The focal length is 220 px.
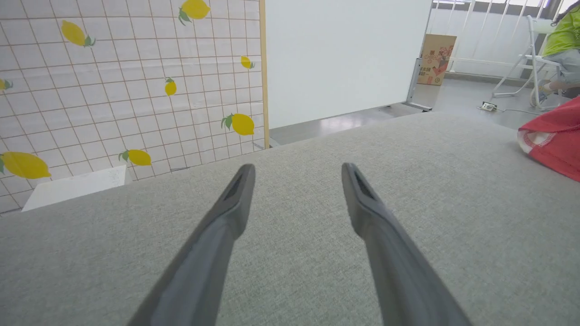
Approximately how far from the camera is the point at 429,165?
0.911 feet

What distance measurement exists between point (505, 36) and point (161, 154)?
3.560m

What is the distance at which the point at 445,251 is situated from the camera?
0.545 ft

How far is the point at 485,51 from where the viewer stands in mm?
2504

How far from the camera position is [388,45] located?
4.017 feet

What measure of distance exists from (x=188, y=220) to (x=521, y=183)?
36.4 cm

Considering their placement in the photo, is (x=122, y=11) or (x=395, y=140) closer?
(x=395, y=140)

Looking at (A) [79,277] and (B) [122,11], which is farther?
(B) [122,11]

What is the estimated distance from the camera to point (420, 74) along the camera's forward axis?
7.651ft

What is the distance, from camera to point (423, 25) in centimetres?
129.4

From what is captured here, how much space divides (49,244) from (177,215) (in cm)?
9.9

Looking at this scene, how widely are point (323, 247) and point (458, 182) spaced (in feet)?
0.607

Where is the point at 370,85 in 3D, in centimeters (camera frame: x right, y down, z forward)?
(48.6, -40.7, 129.0)

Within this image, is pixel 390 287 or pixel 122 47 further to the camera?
pixel 122 47

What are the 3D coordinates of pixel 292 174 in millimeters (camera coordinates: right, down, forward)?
(6, 22, 259)

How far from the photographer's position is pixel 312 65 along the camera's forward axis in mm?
1039

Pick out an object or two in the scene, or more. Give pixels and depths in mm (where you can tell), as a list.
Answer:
- white board (344,59): 1114 mm
- cardboard box (436,59): 2226 mm
- lemon-patterned tiled panel (136,90): 598 mm
- person (562,36)

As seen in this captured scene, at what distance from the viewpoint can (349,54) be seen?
3.660 ft
